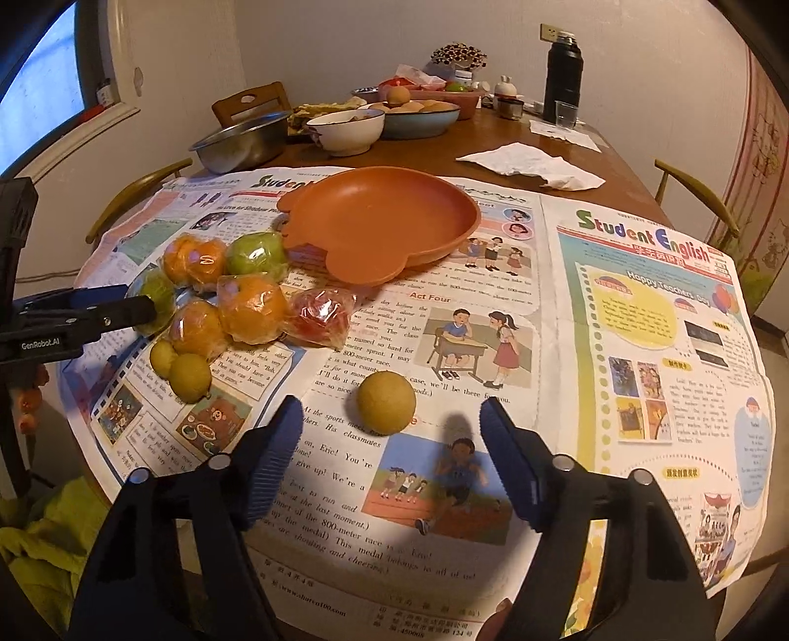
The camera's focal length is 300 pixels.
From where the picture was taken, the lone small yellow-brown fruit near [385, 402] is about 11.9 cm away.
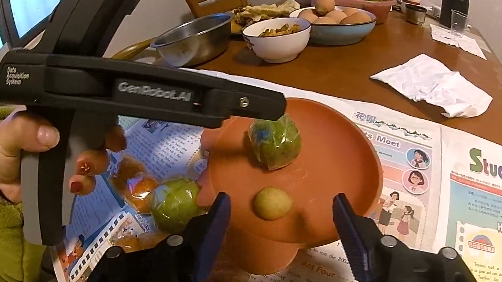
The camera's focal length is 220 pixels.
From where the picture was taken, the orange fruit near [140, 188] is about 15.9 cm away.
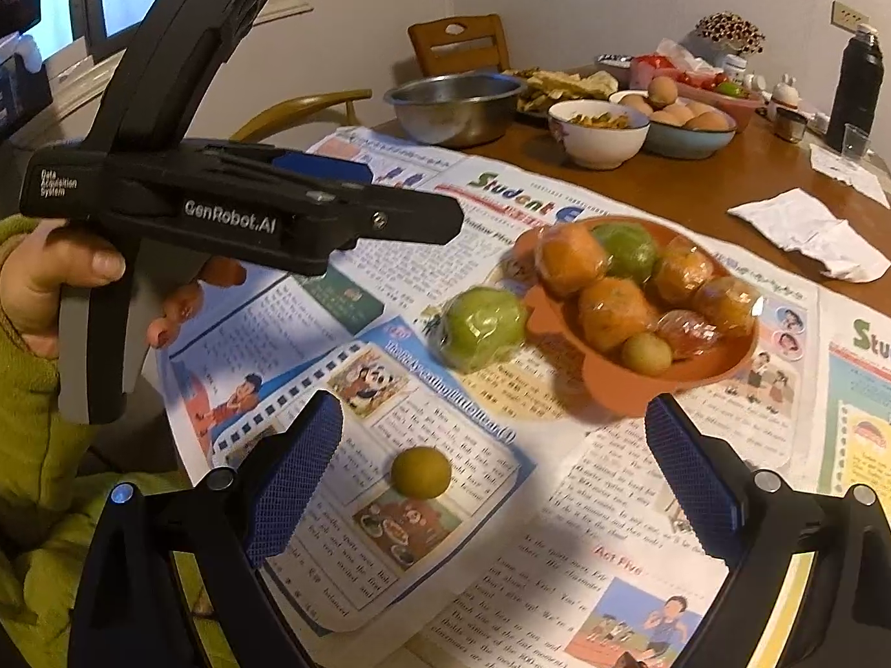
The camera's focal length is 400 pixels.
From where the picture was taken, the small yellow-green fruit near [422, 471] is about 15.9 cm away.
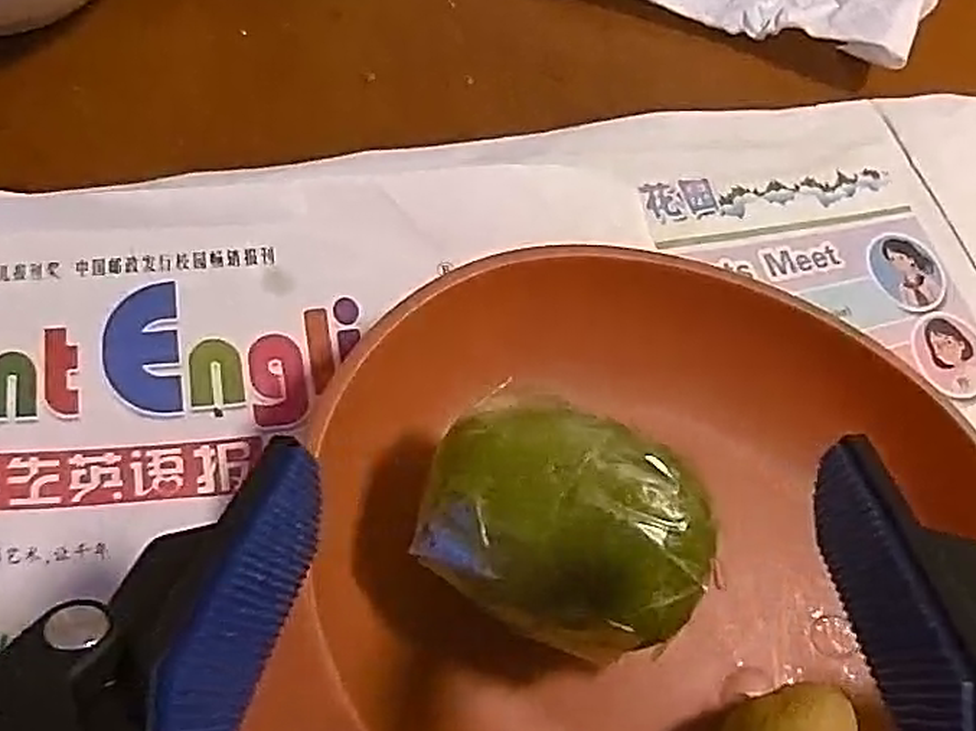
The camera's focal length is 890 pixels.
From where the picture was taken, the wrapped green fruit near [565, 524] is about 14.1 cm away.
